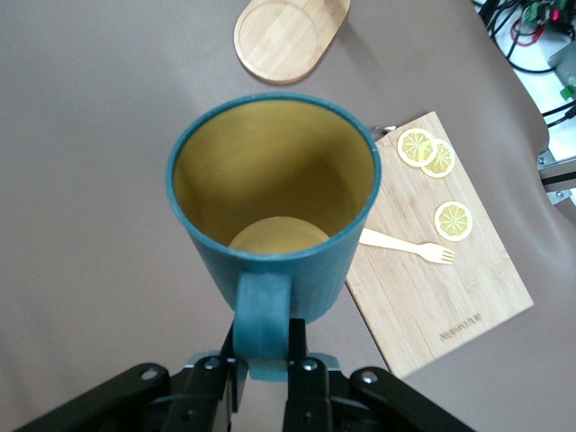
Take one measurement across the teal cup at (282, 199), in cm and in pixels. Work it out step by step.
Real size ≈ 10.5 cm
Edges: (239, 98), (329, 306)
Apparent size = √((329 - 239)² + (306 - 98)²) = 227 px
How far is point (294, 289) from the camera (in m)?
0.133
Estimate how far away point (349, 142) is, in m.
0.143
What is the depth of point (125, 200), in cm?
50.9
